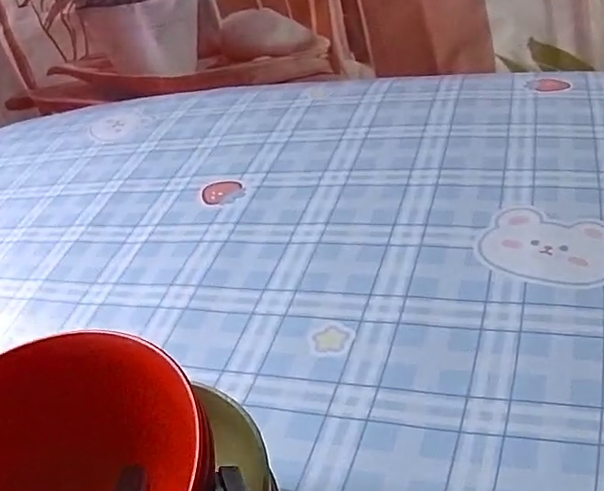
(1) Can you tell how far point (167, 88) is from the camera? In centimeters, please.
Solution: 69.8 centimeters
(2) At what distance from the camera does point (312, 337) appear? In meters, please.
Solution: 0.298 meters
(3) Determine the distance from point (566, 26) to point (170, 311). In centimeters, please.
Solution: 40.9 centimeters
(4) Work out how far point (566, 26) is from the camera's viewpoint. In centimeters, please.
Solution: 52.5 centimeters
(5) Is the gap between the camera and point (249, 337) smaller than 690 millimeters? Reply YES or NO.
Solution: YES
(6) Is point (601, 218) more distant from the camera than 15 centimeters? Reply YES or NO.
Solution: YES
